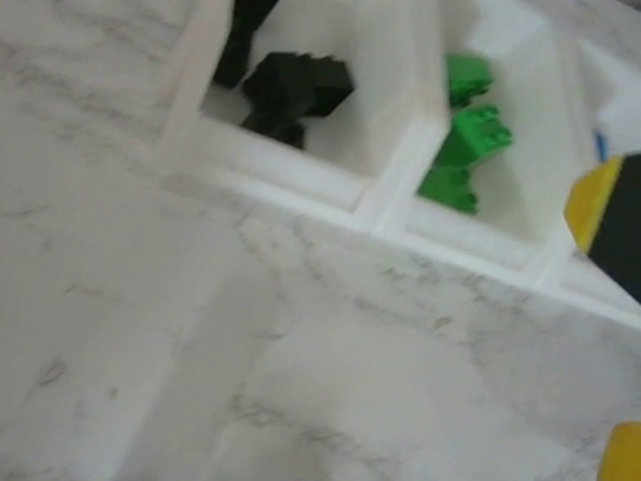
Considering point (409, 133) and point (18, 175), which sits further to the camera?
point (409, 133)

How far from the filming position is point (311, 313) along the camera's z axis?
1.098 feet

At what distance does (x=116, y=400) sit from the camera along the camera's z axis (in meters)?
0.261

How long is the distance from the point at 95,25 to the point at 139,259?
0.432 feet

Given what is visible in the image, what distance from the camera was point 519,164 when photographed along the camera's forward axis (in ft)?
1.386

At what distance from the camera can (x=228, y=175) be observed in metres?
0.300

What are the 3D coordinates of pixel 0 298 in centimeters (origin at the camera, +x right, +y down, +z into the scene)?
(-13.0, 2.4, 25.0)

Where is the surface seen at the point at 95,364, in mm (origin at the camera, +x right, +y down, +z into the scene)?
(-95, 52, 262)

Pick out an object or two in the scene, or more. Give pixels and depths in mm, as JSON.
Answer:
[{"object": "black legos", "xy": [282, 84], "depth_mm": 339}]

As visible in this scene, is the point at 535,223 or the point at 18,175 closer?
the point at 18,175

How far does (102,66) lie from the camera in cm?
32.1

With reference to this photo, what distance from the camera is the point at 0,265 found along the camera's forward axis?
255 millimetres

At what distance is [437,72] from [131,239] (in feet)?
0.583

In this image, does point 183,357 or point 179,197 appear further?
point 179,197

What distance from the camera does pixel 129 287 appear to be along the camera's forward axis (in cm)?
28.3

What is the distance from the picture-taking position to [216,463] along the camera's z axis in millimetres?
275

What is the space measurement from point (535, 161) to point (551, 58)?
7.2 centimetres

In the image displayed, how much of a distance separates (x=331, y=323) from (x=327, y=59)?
5.86 inches
